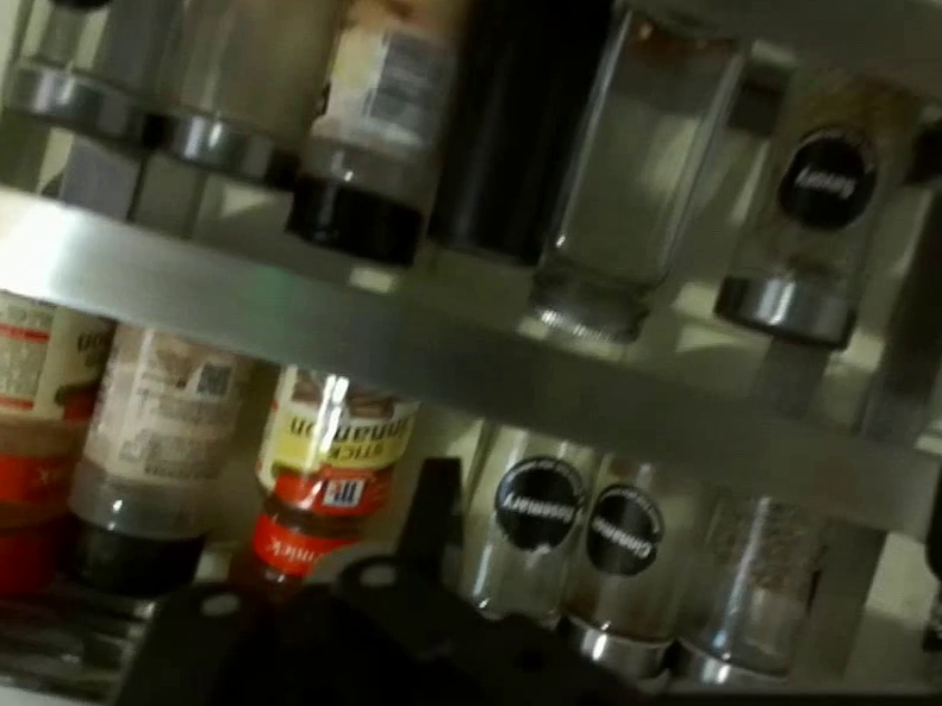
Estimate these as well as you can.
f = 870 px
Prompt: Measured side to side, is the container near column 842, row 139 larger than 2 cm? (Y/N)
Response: Y

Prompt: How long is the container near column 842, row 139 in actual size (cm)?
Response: 8.0

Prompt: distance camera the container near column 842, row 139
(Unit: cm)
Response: 26.2

